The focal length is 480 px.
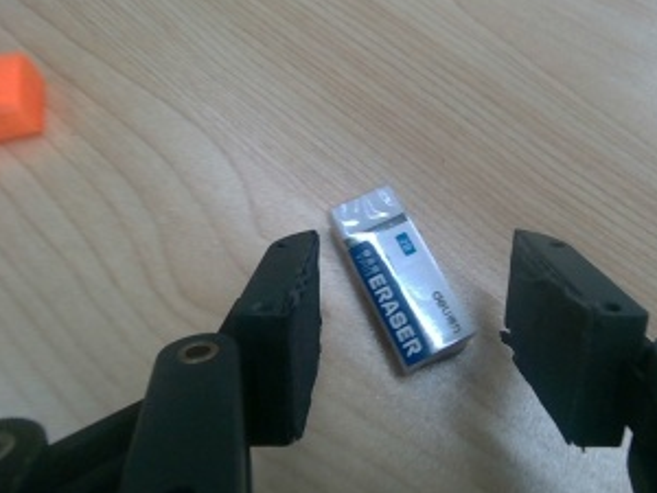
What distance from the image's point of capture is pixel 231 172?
0.456 ft

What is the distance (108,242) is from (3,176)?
0.040 meters

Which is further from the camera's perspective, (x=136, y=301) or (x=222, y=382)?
(x=136, y=301)

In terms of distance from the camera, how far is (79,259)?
132 millimetres

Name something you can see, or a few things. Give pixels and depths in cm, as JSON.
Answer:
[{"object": "small silver-and-blue sleeved eraser", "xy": [401, 288], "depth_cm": 11.0}]

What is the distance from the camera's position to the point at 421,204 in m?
0.130

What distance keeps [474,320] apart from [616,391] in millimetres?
50

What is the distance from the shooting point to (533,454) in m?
0.104

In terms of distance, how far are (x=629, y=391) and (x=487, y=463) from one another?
0.048 meters

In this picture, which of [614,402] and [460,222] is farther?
[460,222]

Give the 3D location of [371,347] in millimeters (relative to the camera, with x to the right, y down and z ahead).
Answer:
(11, 25, 116)

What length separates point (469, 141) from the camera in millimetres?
137

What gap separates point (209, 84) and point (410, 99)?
0.207 ft

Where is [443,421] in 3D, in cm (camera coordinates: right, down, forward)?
(2.7, 4.0, 10.8)

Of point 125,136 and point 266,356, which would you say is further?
point 125,136

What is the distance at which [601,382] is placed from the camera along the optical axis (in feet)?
0.221

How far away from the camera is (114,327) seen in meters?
0.124

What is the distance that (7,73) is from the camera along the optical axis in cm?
14.2
